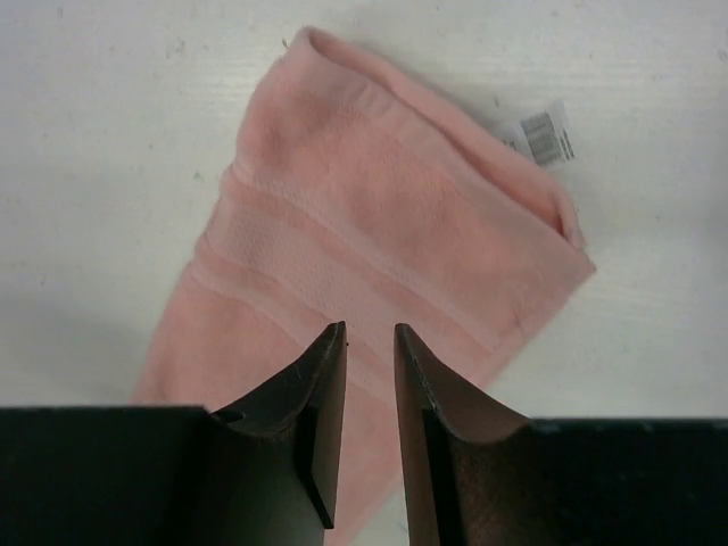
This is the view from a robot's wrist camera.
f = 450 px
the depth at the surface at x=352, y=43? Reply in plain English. The camera is separated from the surface at x=352, y=43 by 21.4 cm.
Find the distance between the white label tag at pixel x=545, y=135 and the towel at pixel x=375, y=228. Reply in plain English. The white label tag at pixel x=545, y=135 and the towel at pixel x=375, y=228 sit about 9.4 cm from each other.
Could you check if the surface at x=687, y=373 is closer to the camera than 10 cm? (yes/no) No
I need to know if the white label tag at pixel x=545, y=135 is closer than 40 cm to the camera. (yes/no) Yes
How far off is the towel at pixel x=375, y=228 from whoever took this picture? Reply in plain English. The distance between the camera and the towel at pixel x=375, y=228 comes out to 24.2 cm.
